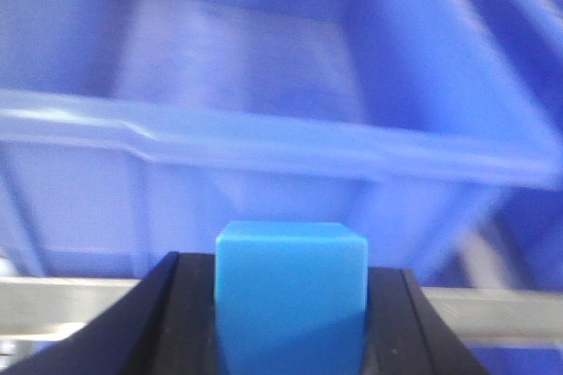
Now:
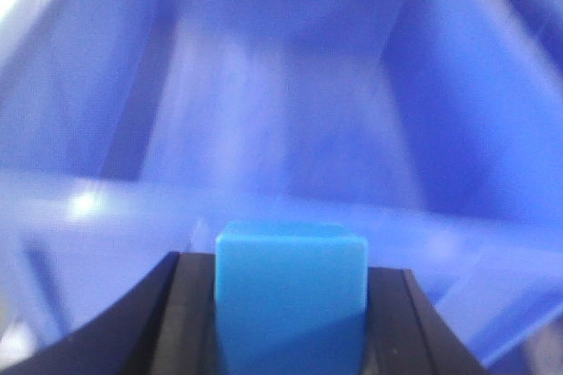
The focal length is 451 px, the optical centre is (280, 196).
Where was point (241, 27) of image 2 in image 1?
out of view
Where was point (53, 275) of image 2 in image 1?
[18, 189]
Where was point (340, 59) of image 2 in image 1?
[298, 16]
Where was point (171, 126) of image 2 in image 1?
[132, 80]
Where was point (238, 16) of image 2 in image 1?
out of view
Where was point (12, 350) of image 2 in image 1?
out of view
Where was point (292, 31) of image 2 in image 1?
out of view
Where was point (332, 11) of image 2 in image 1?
out of view
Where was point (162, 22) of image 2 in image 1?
out of view
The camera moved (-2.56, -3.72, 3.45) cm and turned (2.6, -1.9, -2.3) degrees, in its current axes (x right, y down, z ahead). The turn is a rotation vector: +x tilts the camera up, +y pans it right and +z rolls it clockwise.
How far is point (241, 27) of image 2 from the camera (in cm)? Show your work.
Match in image 1: out of view, so can't triangulate
Estimated depth ≈ 59.8 cm
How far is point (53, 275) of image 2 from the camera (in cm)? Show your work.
Match in image 1: (18, 189)
Lens distortion: small
With the camera's turn undone = (18, 189) rotated by (-2.6, 1.9, 2.3) degrees = (38, 199)
Parallax in y = 199 - 275 = -76 px
Pixels from centre = 199 - 196 = 3 px
Depth = (focal length * move down - pixels from centre * move ahead) / parallax = (451 * (-3.72) - 3 * 3.45) / (-76) = (-1677.72 - 10.35) / (-76) = -1688.07 / (-76) = 22.2 cm
